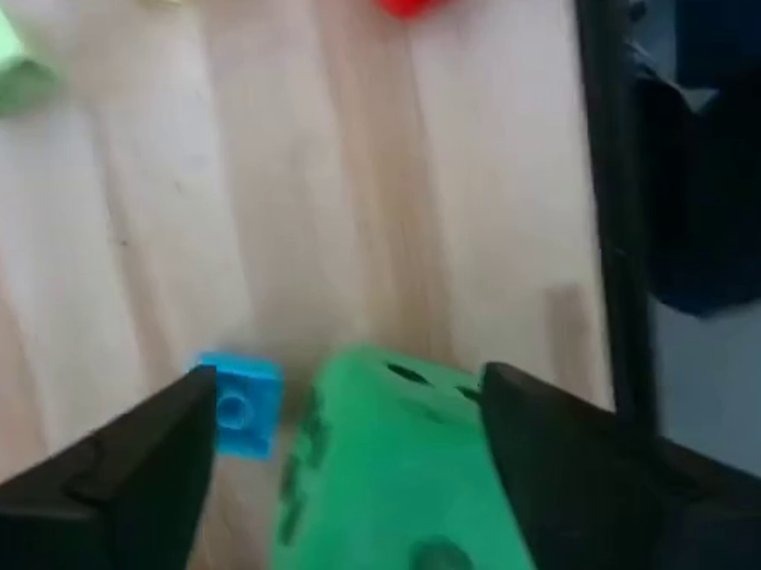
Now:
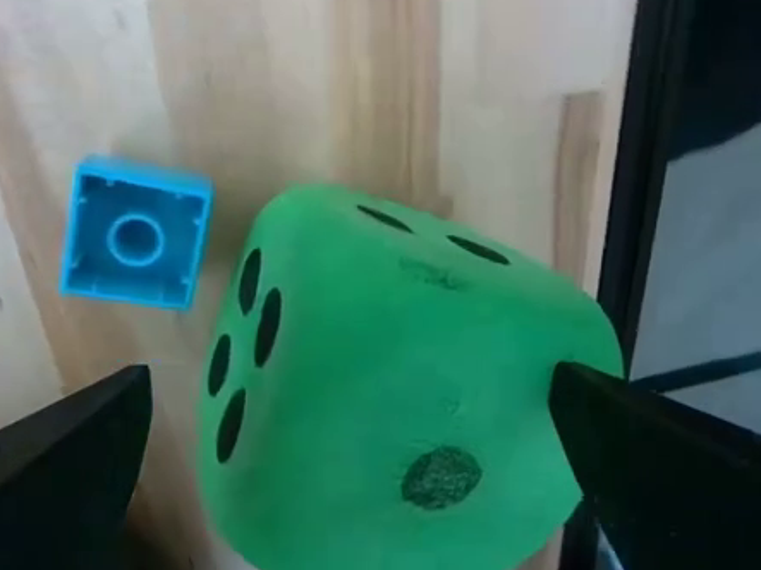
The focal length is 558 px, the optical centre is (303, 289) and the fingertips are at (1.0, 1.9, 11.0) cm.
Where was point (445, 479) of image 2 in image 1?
[446, 569]
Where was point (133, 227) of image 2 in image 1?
[231, 402]
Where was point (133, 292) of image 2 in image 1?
[233, 448]
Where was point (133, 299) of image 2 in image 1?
[233, 453]
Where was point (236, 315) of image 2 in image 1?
[304, 442]
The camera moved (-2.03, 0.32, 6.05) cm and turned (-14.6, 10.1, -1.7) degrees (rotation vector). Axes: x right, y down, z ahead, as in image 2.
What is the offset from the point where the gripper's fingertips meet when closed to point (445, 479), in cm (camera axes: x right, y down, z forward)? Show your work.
Match in image 1: (446, 569)
Lens distortion: small
Corrected for the turn = (446, 569) rotated by (14.6, -10.1, 1.7) degrees = (331, 405)
Disparity in x = 331 - 445 = -114 px
Pixels from centre = 331 - 303 = 28 px
Depth = (focal length * move right - pixels from centre * move ahead) / disparity = (558 * (-2.03) - 28 * 6.05) / (-114) = (-1132.74 - 169.4) / (-114) = -1302.14 / (-114) = 11.4 cm
Right of the camera = (x - centre x) * depth / focal length = (445 - 303) * 11.4 / 558 = 2.9 cm
Down from the camera = (y - centre y) * depth / focal length = (479 - 289) * 11.4 / 558 = 3.9 cm
Offset = (right, down, depth) - fingertips = (2.9, 3.9, 11.4) - (1.0, 1.9, 11.0) = (1.9, 2.0, 0.4) cm
Between the fingers? no
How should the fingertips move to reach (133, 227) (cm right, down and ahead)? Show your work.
Match in image 1: (231, 402)
Lens distortion: small
Corrected for the turn = (231, 402) rotated by (14.6, -10.1, 1.7) degrees = (128, 256)
Disparity in y = 256 - 227 = 29 px
Pixels from centre = 256 - 289 = -33 px
Depth = (focal length * move down - pixels from centre * move ahead) / disparity = (558 * 0.32 - (-33) * 6.05) / 29 = (178.56 - (-199.65)) / 29 = 378.21 / 29 = 13.0 cm
Right of the camera = (x - centre x) * depth / focal length = (133 - 303) * 13.0 / 558 = -4.0 cm
Down from the camera = (y - centre y) * depth / focal length = (227 - 289) * 13.0 / 558 = -1.4 cm
Offset = (right, down, depth) - fingertips = (-4.0, -1.4, 13.0) - (1.0, 1.9, 11.0) = (-5.0, -3.3, 2.0) cm
Between the fingers? no
